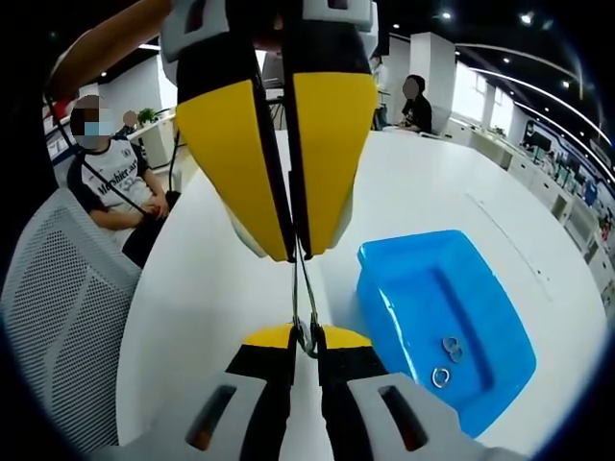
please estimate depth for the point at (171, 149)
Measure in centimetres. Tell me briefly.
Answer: Approximately 259.6 cm.
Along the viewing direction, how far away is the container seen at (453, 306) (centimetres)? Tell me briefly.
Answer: Somewhere near 15.8 cm.
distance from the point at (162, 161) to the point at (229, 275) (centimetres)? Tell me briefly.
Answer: Approximately 346.8 cm.
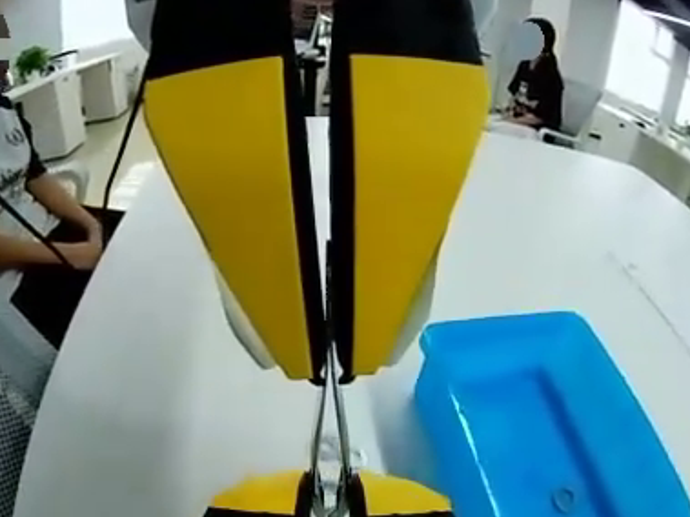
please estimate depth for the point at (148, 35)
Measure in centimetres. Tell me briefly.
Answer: Approximately 5.5 cm.
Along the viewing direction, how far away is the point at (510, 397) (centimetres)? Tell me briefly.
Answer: Somewhere near 22.5 cm.
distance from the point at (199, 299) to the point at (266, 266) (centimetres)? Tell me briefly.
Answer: Approximately 24.8 cm.
